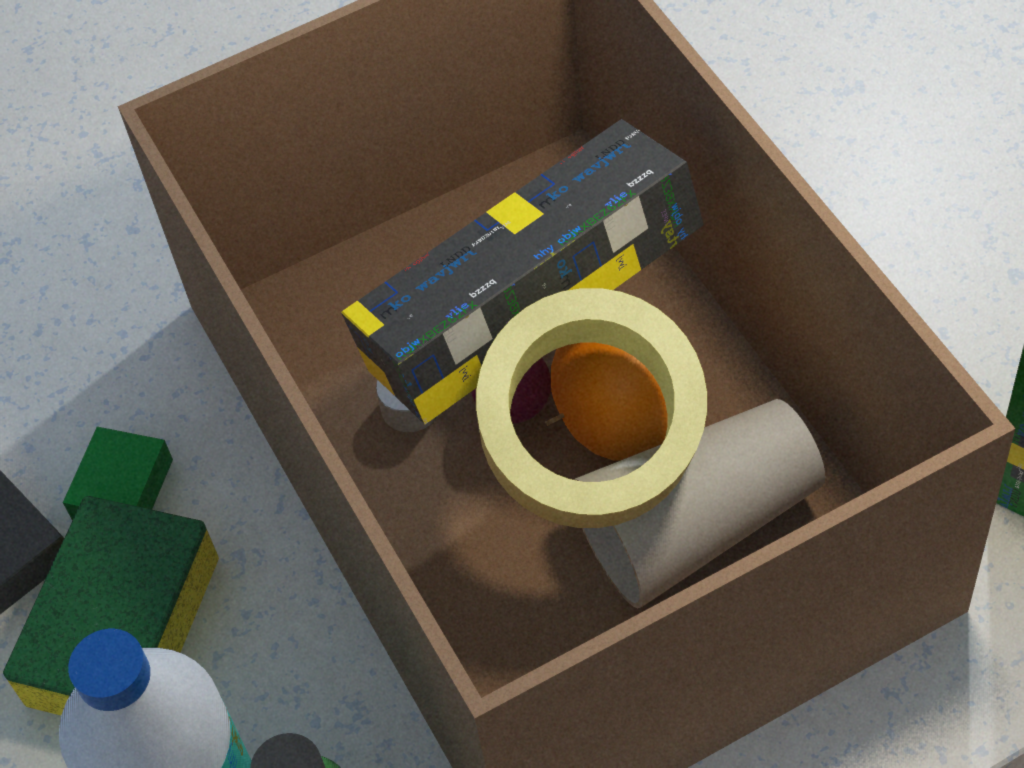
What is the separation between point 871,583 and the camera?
0.872 meters

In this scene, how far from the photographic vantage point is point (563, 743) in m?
0.832

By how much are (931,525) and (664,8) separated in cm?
46.7

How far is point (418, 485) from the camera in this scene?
1.025 meters

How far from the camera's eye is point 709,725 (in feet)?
2.961

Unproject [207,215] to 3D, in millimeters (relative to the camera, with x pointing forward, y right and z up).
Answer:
(1047, -164, 91)

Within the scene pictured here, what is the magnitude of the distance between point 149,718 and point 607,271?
0.309 meters

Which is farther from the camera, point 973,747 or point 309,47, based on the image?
point 309,47

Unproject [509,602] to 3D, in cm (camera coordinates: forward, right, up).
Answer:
(98.3, -0.1, -11.0)

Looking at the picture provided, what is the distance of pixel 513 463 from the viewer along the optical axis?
88.1 cm

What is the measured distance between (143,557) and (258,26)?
0.401m

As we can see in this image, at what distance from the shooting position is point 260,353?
34.63 inches

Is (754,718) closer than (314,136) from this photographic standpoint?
Yes

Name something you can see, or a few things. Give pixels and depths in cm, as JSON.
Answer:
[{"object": "block", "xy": [120, 470], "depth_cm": 102.4}, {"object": "sponge", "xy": [111, 588], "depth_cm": 96.5}]

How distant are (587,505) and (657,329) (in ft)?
0.288

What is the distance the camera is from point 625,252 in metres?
0.937

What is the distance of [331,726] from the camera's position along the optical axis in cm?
95.6

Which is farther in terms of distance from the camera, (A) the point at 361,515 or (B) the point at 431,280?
(B) the point at 431,280
